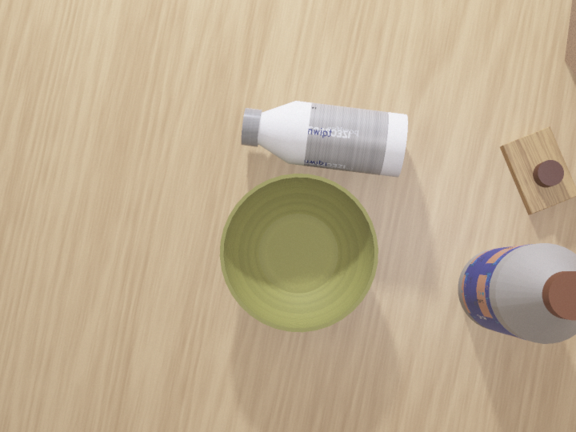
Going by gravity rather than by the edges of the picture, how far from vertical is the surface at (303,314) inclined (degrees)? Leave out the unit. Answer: 36
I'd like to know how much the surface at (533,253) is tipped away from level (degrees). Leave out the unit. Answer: 59
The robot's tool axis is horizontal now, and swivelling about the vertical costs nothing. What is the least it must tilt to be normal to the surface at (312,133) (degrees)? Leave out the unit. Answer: 83
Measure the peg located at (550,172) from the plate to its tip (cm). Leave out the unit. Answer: 1.3
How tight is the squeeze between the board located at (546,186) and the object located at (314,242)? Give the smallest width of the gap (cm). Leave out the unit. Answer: 13.1
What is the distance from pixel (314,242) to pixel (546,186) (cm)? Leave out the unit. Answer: 19.4
